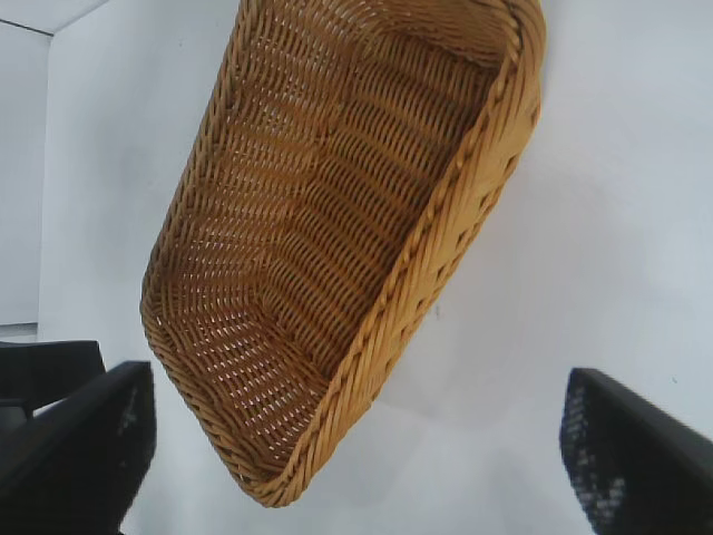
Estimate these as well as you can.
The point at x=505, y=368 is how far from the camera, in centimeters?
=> 30.3cm
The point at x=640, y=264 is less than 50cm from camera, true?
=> Yes
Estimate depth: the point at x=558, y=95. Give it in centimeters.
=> 28.4cm
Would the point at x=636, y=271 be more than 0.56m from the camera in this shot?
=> No
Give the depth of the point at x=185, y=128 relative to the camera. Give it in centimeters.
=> 50.3cm
